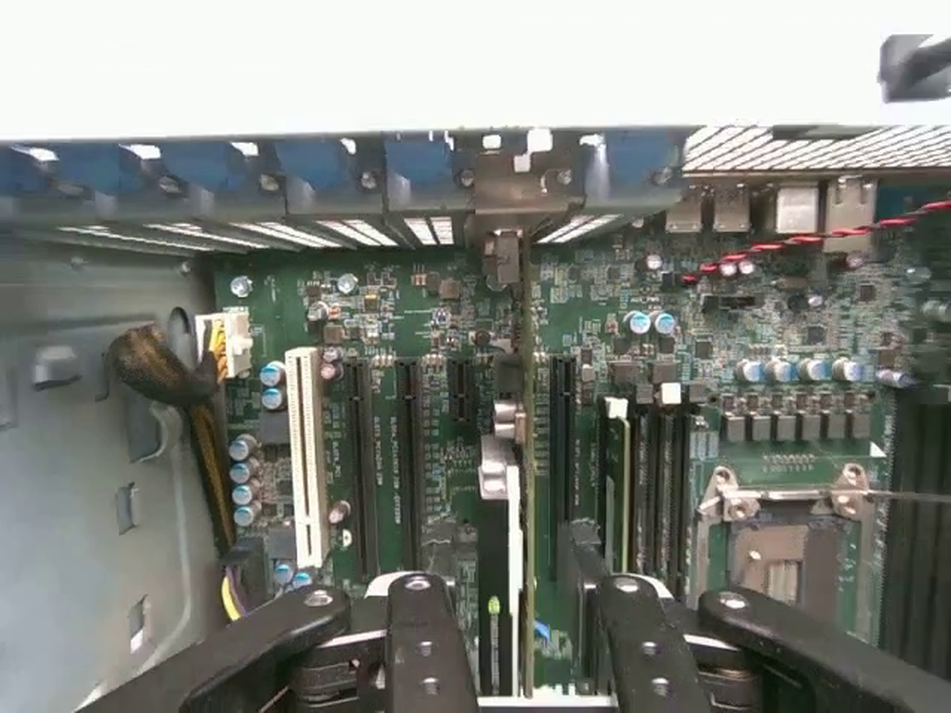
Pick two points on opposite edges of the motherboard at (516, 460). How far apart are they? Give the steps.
True size ≈ 27.8 cm
Edge pixels: (231, 485), (892, 429)
Apparent size = √((892 - 231)² + (485 - 429)²) = 663 px
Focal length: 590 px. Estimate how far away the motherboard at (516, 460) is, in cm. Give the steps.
Depth = focal length × true size / apparent size = 590 × 27.8 / 663 = 24.7 cm
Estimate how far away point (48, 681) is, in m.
0.147
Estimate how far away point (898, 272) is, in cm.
23.8
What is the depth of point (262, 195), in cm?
12.2
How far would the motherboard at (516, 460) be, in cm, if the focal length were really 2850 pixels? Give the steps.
Depth = focal length × true size / apparent size = 2850 × 27.8 / 663 = 119.5 cm
